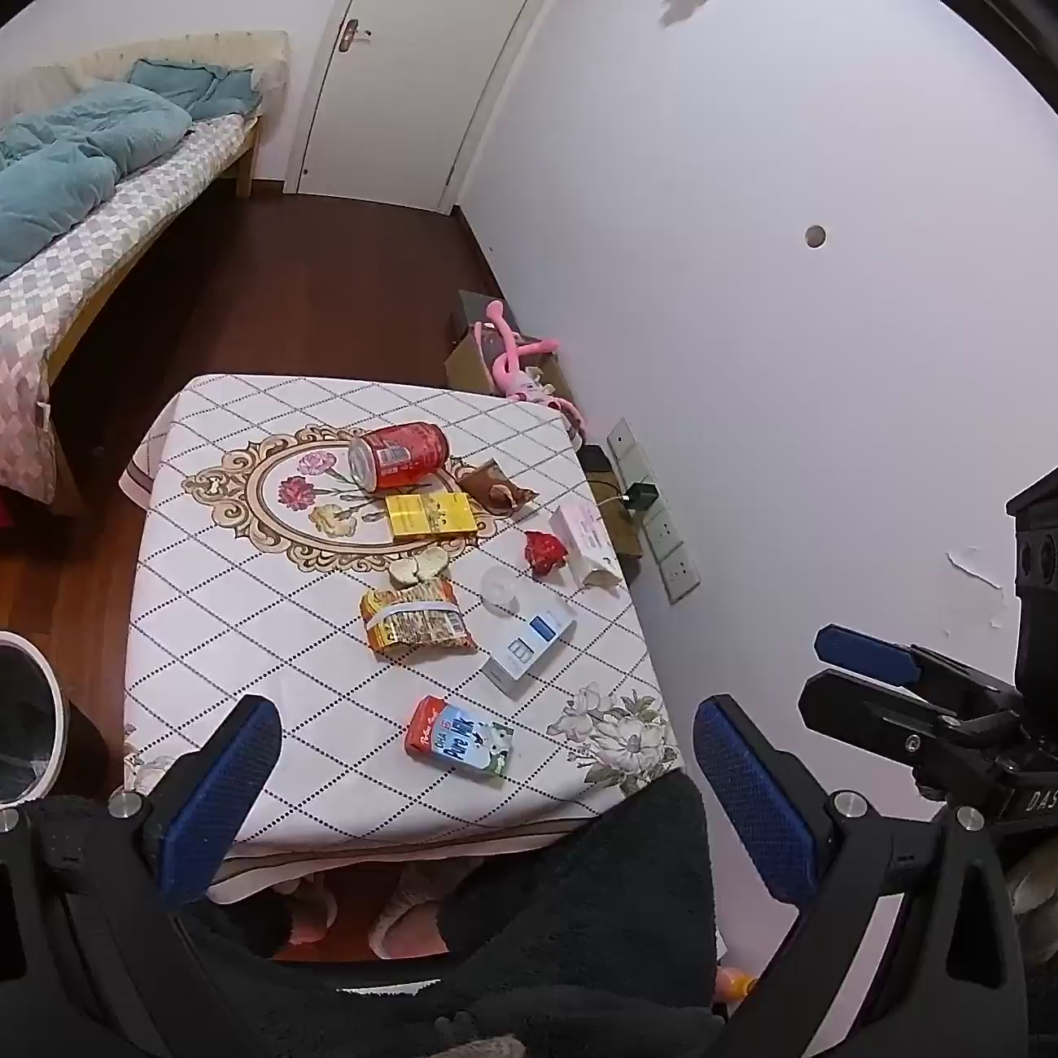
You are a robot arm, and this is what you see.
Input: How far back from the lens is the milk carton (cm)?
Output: 40.1 cm
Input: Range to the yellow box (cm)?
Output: 54.4 cm
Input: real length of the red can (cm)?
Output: 11.4 cm
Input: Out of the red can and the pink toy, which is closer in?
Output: the red can
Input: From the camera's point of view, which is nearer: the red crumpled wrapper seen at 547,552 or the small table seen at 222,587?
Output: the small table
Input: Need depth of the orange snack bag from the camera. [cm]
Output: 45.2 cm
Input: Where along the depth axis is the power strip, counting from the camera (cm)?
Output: 98.4 cm
